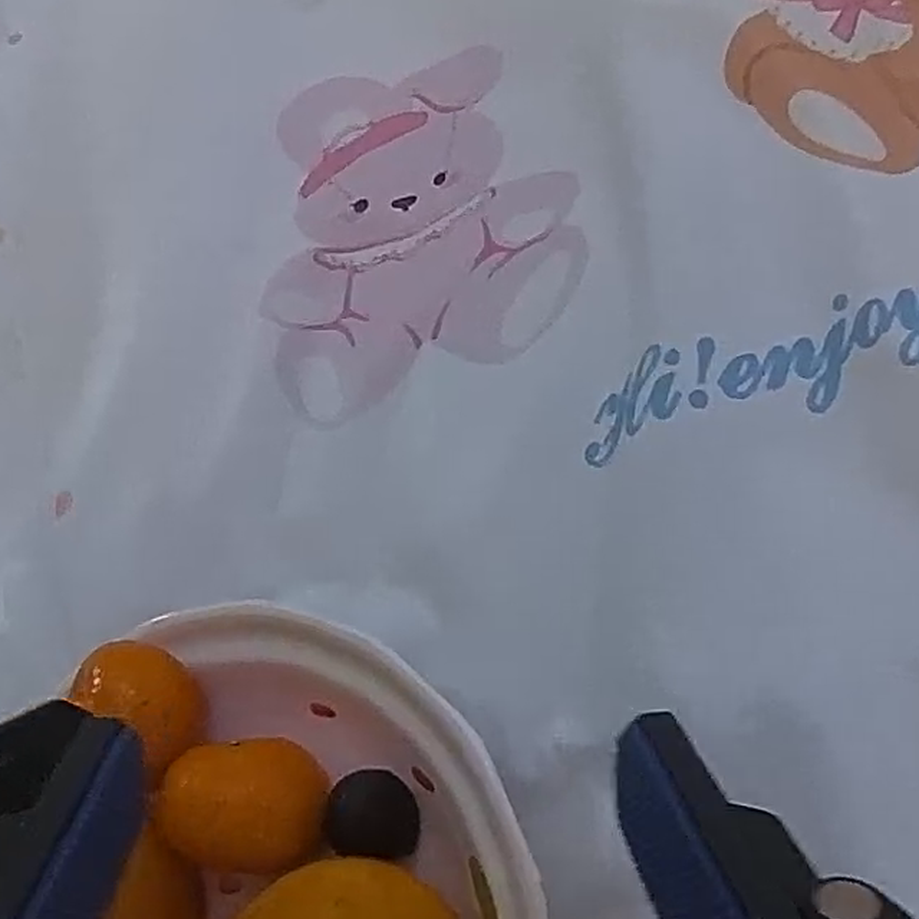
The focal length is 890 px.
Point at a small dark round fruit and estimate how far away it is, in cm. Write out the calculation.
Pixel: (371, 809)
Opposite edges: (326, 808), (420, 818)
Size in pixels = √((420 − 326)² + (818 − 808)²) = 95 px
Actual size ≈ 2.3 cm
Depth = focal length × actual size / size in pixels = 890 × 2.3 / 95 = 21.5 cm
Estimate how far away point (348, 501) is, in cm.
25.2
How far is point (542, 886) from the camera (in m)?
0.181
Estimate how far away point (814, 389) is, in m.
0.178
